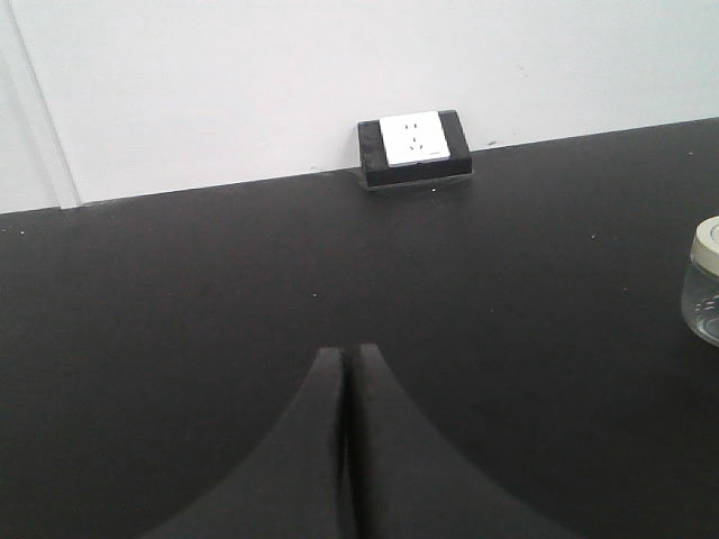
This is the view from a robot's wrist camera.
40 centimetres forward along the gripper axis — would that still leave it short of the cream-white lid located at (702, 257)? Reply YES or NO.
NO

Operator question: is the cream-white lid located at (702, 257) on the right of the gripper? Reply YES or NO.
YES

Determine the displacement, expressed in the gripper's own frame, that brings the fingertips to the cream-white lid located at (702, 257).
right: 25.2 centimetres; down: 8.2 centimetres; forward: 25.4 centimetres

